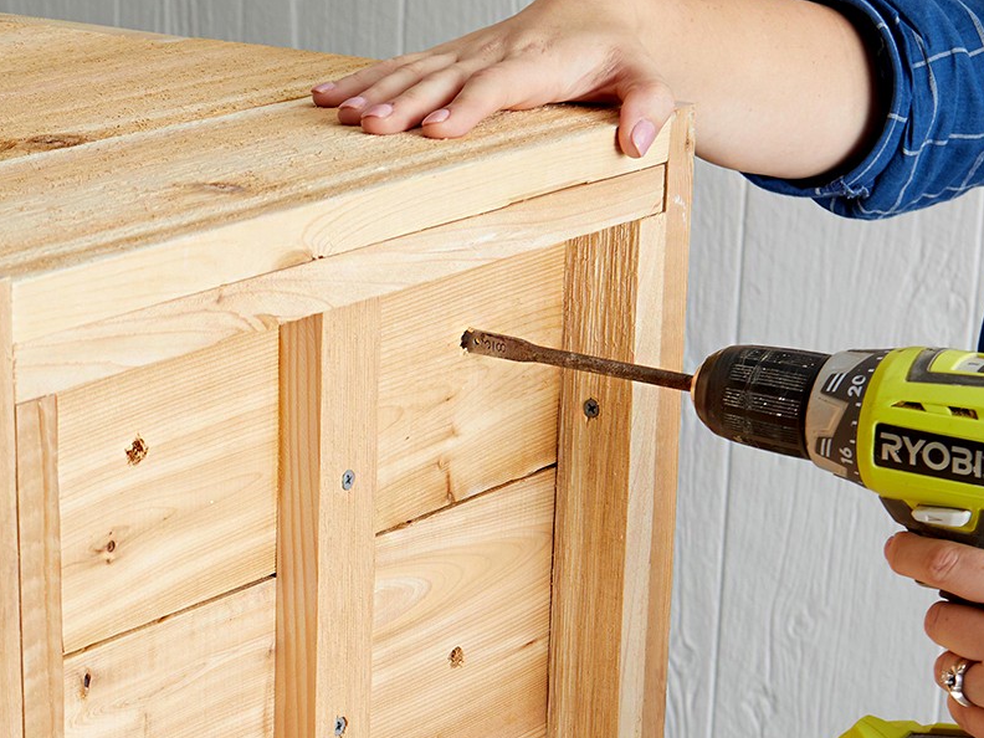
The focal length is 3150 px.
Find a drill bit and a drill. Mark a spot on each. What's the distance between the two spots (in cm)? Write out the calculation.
Drill bit: at (569, 359), depth ≈ 123.5 cm
Drill: at (973, 493), depth ≈ 116.2 cm
Difference in the image plane ≈ 15.8 cm
Depth difference = 123.5 - 116.2 = 7.3 cm
Straight-line distance = √(difference in the image plane² + depth difference²) = √(15.8² + 7.3²) = 17.4 cm
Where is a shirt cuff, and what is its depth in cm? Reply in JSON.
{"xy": [886, 85], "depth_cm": 142.0}
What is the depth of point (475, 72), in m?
1.250
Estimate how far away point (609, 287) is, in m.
1.283
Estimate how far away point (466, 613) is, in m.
1.285
